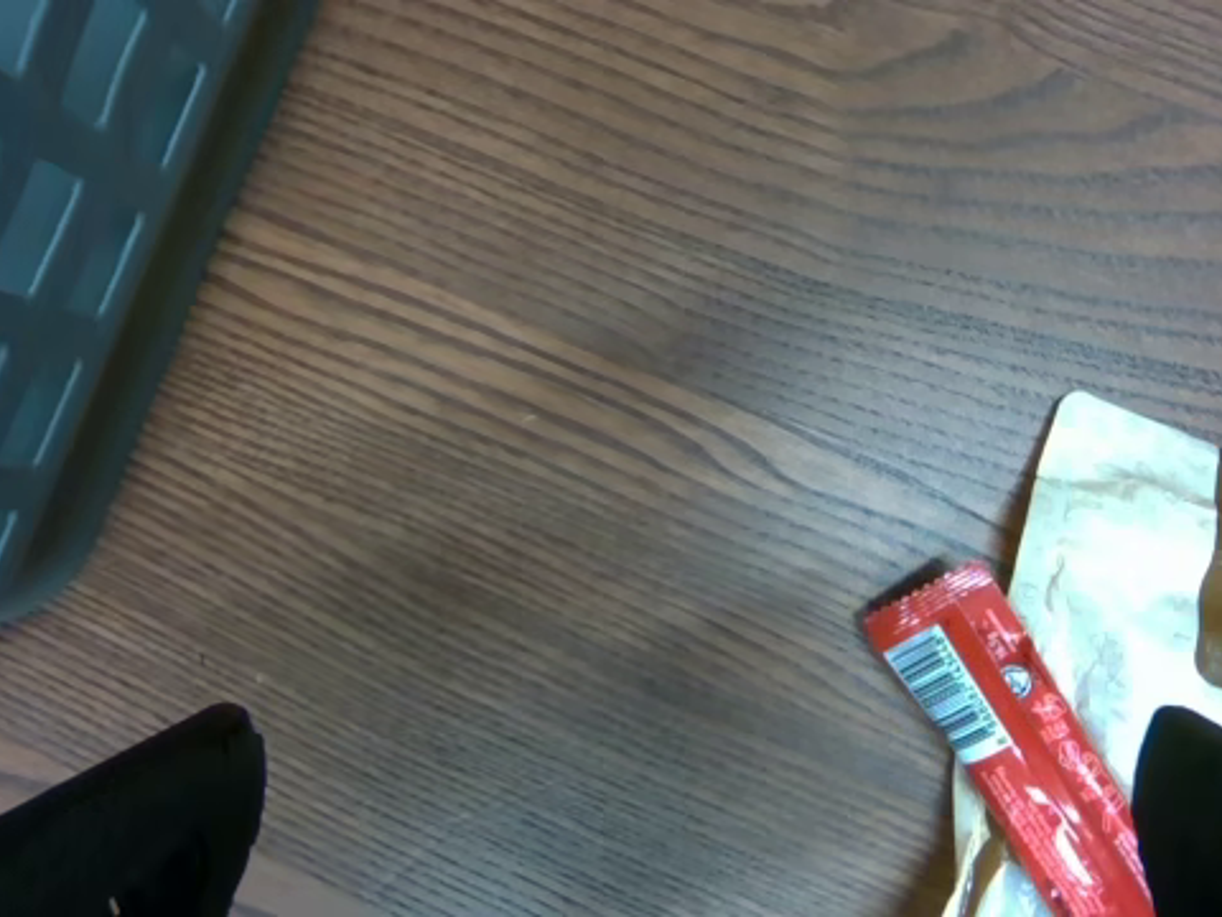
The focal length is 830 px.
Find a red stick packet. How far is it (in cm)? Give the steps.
Position in the image: (948, 635)
Opposite edges: (976, 784), (1078, 721)
Apparent size = sqrt((1078 - 976)**2 + (784 - 721)**2) = 120 px
Real size ~ 2.9 cm
Depth = focal length * real size / apparent size = 830 * 2.9 / 120 = 20.1 cm
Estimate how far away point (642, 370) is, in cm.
22.5
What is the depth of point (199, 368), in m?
0.229
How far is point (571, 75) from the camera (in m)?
0.231
